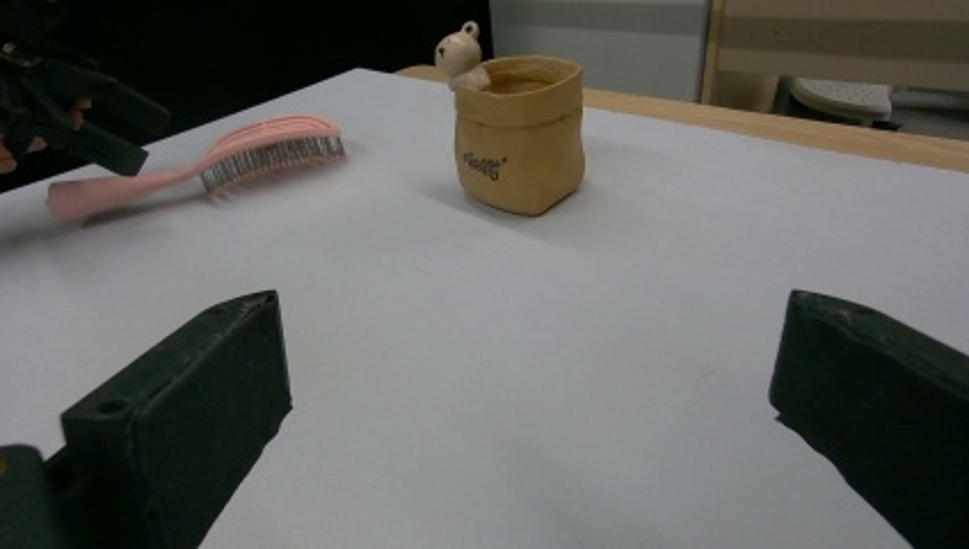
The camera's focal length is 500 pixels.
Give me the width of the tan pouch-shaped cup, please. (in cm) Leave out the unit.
7.7
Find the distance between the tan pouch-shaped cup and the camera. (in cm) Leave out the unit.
27.8
